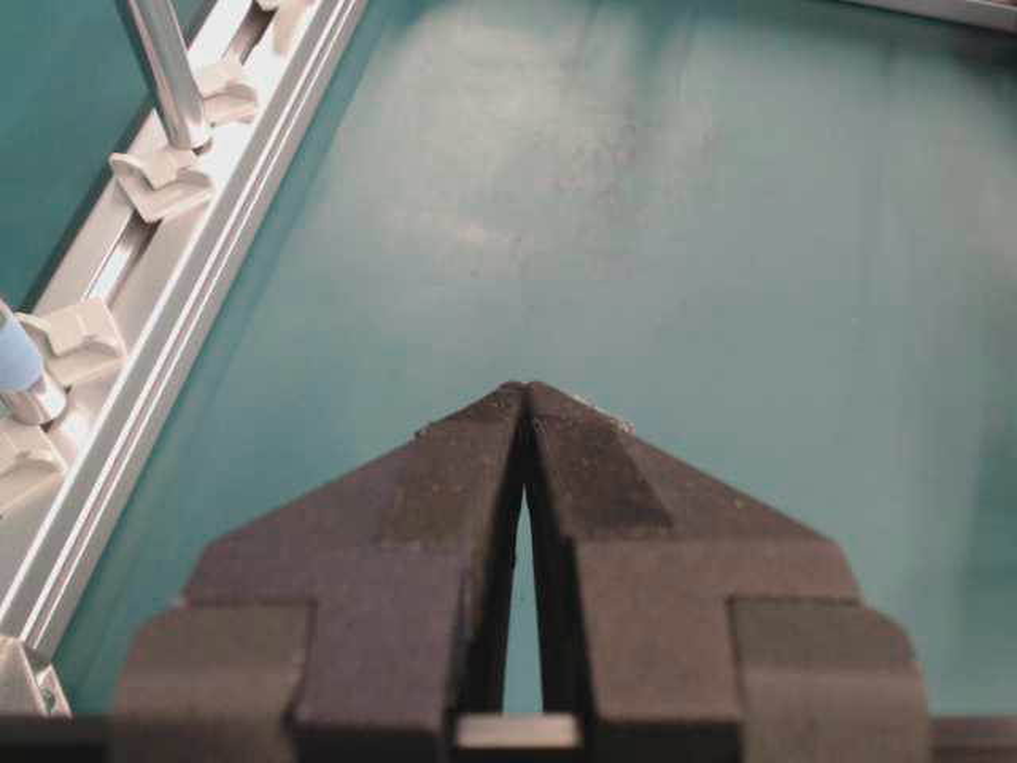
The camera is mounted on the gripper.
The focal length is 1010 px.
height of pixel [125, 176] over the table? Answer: 1.3 in
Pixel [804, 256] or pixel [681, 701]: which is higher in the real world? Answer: pixel [681, 701]
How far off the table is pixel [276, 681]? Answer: 6.7 in
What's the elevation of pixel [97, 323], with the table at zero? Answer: 1.3 in
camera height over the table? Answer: 8.9 in
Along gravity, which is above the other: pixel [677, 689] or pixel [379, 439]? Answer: pixel [677, 689]
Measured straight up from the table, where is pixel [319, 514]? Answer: 6.2 in
